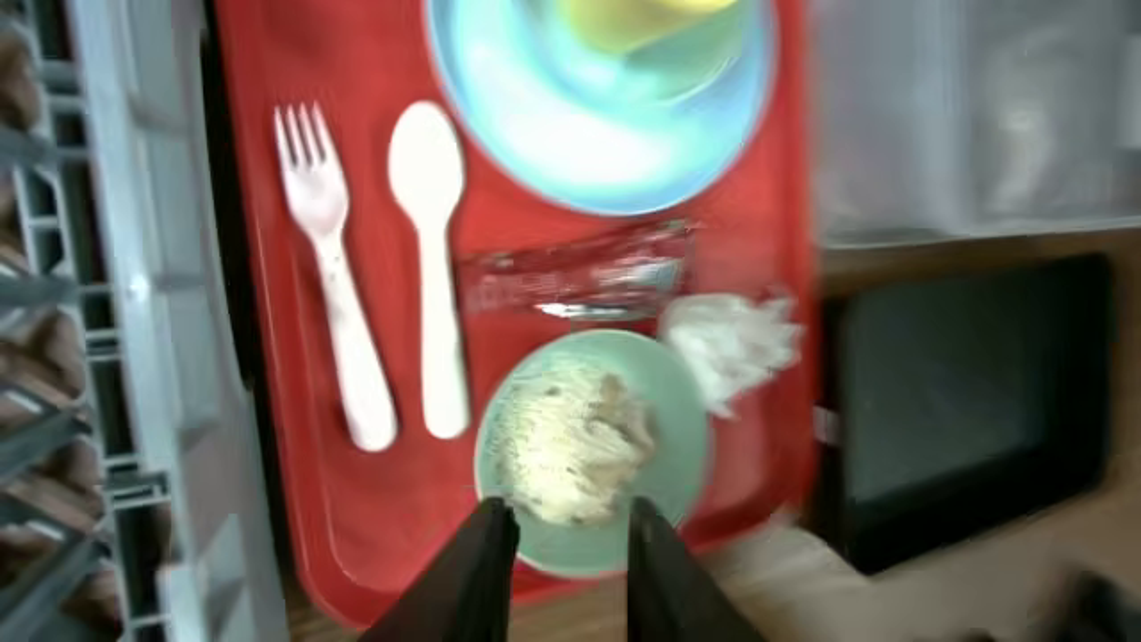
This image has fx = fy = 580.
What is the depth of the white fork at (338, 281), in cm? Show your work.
Physical size ≈ 16.0 cm
Endpoints: (296, 110), (380, 449)
Apparent size = √((380 - 296)² + (449 - 110)²) = 349 px
Depth = focal length × physical size / apparent size = 580 × 16.0 / 349 = 26.6 cm
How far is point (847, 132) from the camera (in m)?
0.364
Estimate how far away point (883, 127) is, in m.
0.374
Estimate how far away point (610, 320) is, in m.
0.319
